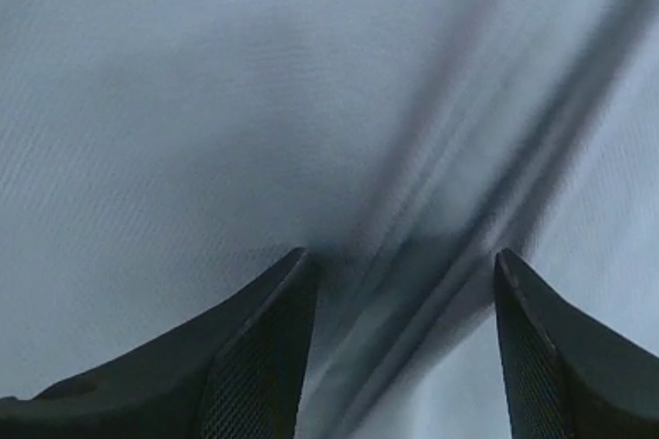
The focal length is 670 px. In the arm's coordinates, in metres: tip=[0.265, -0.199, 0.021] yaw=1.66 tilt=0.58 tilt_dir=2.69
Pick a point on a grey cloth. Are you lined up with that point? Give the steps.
Grey cloth: pixel (614, 22)
Spot straight below the gripper: (392, 251)
Offset right in the picture: about 0.051 m
Offset up in the picture: about 0.050 m
Picture right, in the arm's axes = (cos(yaw), sin(yaw)) = (cos(1.66), sin(1.66)) = (-0.089, 0.996)
Picture up, in the arm's axes = (-sin(yaw), cos(yaw)) = (-0.996, -0.089)
Move = offset right * picture right + offset up * picture up = 0.051 * (-0.089, 0.996) + 0.050 * (-0.996, -0.089) = (-0.054, 0.046) m
New position = tip + move = (0.265, -0.199) + (-0.054, 0.046) = (0.211, -0.153) m
Length of the move = sqrt((-0.054)^2 + 0.046^2) = 0.071 m
Lined up (within 0.02 m)? 0.071 >= 0.02, so no
